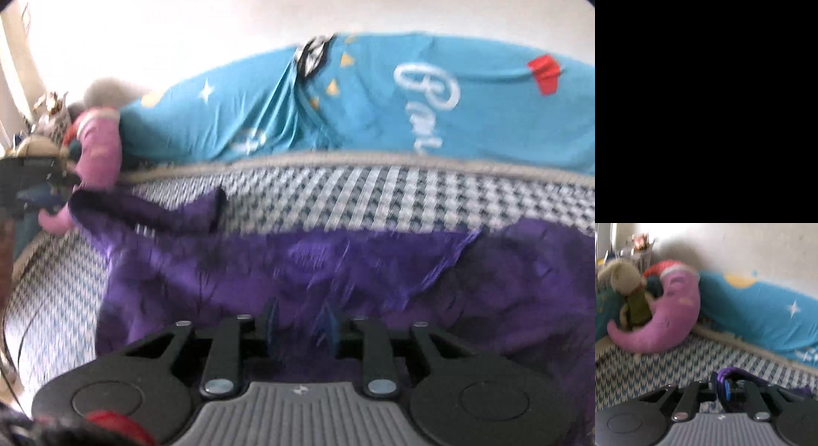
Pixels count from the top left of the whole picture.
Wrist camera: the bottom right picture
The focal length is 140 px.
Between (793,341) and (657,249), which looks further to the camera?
(657,249)

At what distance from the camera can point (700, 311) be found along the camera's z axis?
0.471m

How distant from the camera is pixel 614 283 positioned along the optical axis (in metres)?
0.332

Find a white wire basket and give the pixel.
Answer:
(643, 258)

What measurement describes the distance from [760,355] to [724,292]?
0.214 metres

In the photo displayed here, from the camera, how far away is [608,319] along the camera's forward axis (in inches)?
14.78

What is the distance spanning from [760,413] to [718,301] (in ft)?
1.292

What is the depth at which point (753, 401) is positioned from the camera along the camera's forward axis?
6.9 centimetres

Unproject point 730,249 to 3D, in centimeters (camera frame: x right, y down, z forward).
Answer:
(7.8, -29.9, 41.5)

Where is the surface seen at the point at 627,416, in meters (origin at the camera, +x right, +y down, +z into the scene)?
(-0.042, 0.040, 0.053)

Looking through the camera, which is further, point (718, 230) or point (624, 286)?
point (718, 230)

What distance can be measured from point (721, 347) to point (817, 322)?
0.272 m

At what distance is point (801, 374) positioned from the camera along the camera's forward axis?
28.3cm

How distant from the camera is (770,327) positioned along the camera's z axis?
0.349 m

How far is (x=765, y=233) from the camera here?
1.041 feet

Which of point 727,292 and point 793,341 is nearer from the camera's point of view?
point 793,341

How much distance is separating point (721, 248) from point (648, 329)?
370mm

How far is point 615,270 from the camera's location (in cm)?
31.3
